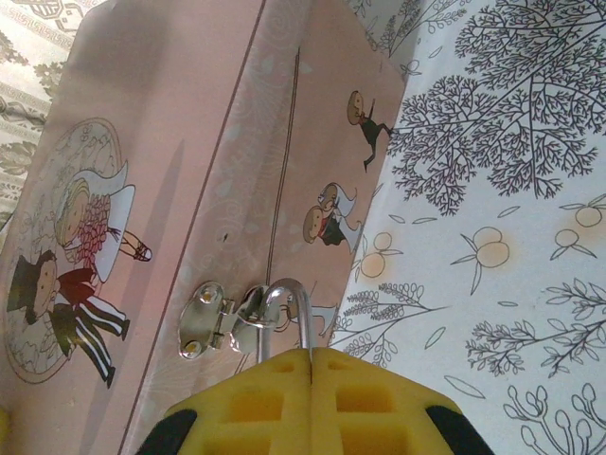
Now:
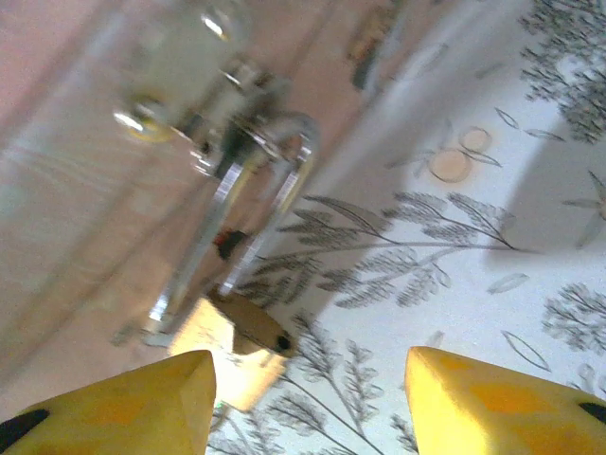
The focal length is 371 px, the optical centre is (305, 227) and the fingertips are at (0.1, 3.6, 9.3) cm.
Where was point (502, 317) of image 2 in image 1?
[439, 364]
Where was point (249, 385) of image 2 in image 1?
out of view
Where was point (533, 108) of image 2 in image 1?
[411, 204]
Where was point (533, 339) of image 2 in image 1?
[465, 376]
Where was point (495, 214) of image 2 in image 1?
[410, 289]
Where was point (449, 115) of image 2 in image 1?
[363, 231]
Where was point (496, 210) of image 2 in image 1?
[410, 286]
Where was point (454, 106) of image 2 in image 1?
[364, 224]
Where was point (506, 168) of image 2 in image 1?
[407, 253]
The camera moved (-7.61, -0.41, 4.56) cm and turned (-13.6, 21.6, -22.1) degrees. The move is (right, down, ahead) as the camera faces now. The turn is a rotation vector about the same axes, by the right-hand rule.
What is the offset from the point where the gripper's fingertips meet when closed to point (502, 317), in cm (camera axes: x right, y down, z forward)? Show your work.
Same point in image 1: (439, 364)
Lens distortion: small
With the camera's turn undone = (439, 364) rotated by (13.6, -21.6, 22.1) degrees = (254, 279)
Parallax in x = 254 - 502 = -248 px
Pixels from centre = 254 - 305 = -51 px
Depth = (focal length · move right - pixels from centre · move ahead) / parallax = (371 · (-7.61) - (-51) · 4.56) / (-248) = (-2823.31 - (-232.56)) / (-248) = -2590.75 / (-248) = 10.4 cm
Right of the camera = (x - centre x) · depth / focal length = (502 - 305) · 10.4 / 371 = 5.5 cm
Down from the camera = (y - centre y) · depth / focal length = (317 - 227) · 10.4 / 371 = 2.5 cm
From the fingertips = (right, down, depth) - fingertips = (5.5, 2.5, 10.4) - (0.1, 3.6, 9.3) = (5.4, -1.1, 1.1) cm
Between the fingers? no
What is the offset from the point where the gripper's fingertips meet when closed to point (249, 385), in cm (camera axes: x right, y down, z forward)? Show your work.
Same point in image 1: out of view, so can't triangulate
Depth ≈ 10.6 cm
Right of the camera = (x - centre x) · depth / focal length = (249 - 305) · 10.6 / 371 = -1.6 cm
Down from the camera = (y - centre y) · depth / focal length = (385 - 227) · 10.6 / 371 = 4.5 cm
From the fingertips = (right, down, depth) - fingertips = (-1.6, 4.5, 10.6) - (0.1, 3.6, 9.3) = (-1.7, 0.9, 1.3) cm
Between the fingers? maybe
